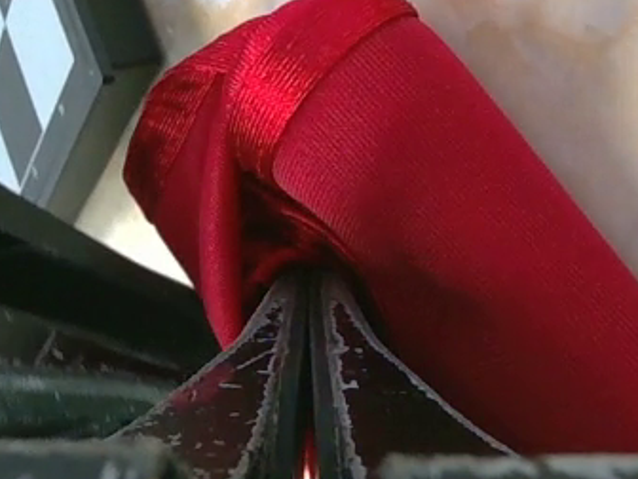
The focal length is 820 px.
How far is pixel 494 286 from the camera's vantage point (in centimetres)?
10.4

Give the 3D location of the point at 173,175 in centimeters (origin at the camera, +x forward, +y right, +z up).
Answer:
(13.8, -2.4, 1.1)

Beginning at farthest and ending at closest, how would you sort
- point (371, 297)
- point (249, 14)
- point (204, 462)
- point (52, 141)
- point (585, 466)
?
point (52, 141), point (249, 14), point (371, 297), point (204, 462), point (585, 466)

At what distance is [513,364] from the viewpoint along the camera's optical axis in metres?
0.105

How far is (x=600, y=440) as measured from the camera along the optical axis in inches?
3.90

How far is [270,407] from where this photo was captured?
0.088 m

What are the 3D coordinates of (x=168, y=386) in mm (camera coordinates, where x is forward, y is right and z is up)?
(141, -25, -25)

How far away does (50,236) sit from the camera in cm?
14.9

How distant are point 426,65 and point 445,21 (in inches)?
0.66

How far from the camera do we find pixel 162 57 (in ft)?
0.647

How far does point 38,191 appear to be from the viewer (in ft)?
0.768

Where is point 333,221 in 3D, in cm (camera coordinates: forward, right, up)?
(11.5, 0.2, 0.3)

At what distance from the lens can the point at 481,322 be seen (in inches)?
4.20

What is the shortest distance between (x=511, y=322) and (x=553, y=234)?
12mm

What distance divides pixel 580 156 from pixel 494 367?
0.030 meters

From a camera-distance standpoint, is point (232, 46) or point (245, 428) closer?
point (245, 428)

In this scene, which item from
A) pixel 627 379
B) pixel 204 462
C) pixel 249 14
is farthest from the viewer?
pixel 249 14

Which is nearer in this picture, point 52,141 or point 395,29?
point 395,29

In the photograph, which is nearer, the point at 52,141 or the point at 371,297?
the point at 371,297

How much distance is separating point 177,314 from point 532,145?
0.078 meters

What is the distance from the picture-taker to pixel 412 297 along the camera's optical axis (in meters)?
0.114

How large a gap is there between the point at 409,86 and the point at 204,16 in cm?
8.6
